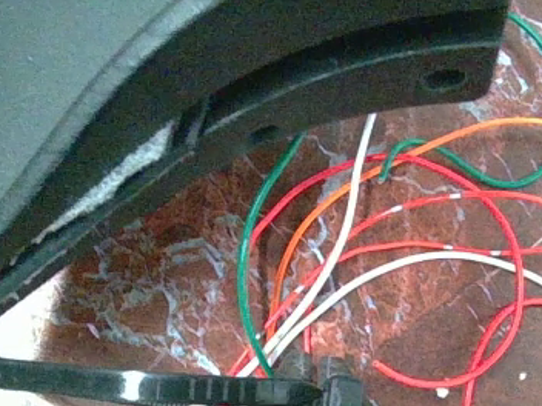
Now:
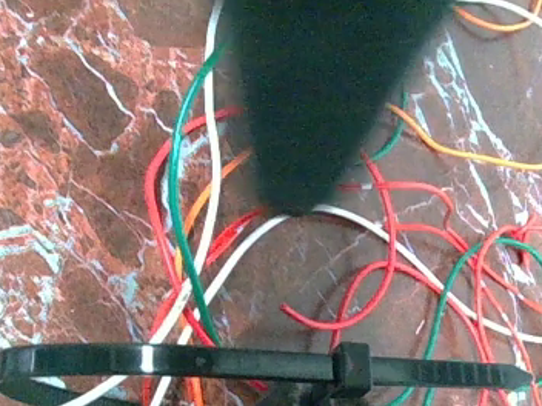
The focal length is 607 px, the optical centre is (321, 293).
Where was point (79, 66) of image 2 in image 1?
hidden
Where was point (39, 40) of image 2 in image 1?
hidden
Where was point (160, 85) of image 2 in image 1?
hidden
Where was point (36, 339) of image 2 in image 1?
[200, 332]
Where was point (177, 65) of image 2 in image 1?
hidden
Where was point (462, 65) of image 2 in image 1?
out of view
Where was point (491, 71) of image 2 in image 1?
out of view
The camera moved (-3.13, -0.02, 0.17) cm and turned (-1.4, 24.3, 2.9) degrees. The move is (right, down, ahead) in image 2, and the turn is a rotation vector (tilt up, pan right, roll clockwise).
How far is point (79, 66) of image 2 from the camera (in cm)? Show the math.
In image 1: hidden, so can't triangulate
Depth by eye ≈ 14.4 cm
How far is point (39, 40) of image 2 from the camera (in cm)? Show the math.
In image 1: hidden, so can't triangulate
Depth by eye ≈ 13.9 cm
